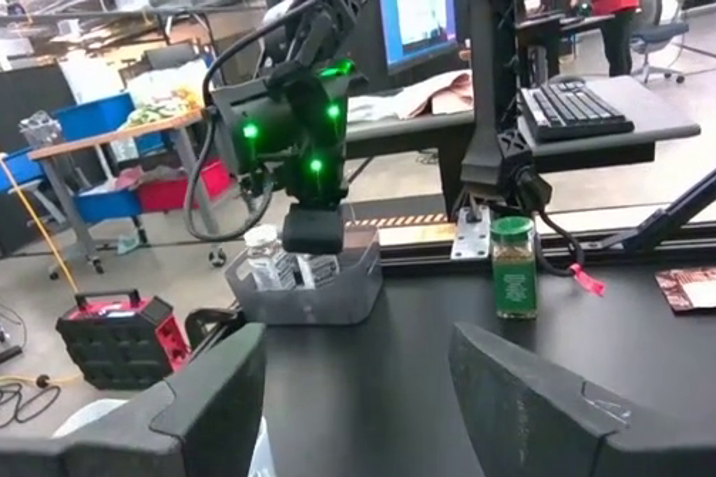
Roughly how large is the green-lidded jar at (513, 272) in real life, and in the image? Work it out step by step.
True span ≈ 11.2 cm
Endpoints: (512, 217), (515, 318)
Span in the image = sqrt((515 - 512)^2 + (318 - 217)^2) = 101 px
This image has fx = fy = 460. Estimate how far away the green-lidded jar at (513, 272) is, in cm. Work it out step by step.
Depth = focal length * true span / span in the image = 460 * 11.2 / 101 = 51.0 cm
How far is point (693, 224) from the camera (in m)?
0.57
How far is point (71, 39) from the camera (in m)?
4.88
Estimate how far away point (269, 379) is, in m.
0.53
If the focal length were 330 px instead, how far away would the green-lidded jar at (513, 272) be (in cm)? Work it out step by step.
Depth = focal length * true span / span in the image = 330 * 11.2 / 101 = 36.6 cm
